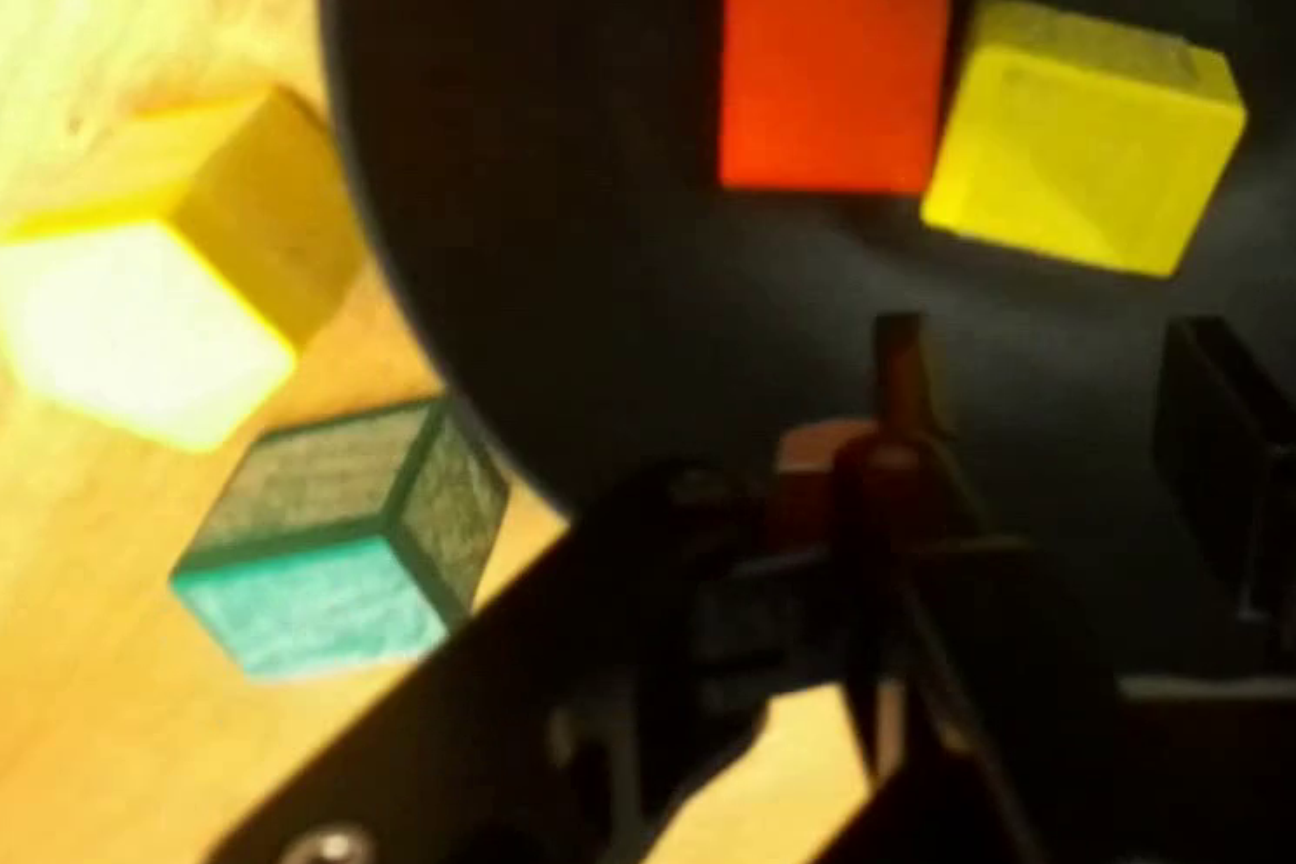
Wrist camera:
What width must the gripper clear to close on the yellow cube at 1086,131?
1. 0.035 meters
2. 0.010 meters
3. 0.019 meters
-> 1
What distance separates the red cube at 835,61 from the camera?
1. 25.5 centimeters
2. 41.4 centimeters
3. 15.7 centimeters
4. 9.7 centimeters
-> 3
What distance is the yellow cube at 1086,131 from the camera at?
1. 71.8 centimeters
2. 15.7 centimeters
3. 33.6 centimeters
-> 2
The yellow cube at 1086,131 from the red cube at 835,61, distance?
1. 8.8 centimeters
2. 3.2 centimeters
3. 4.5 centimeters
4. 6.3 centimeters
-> 2
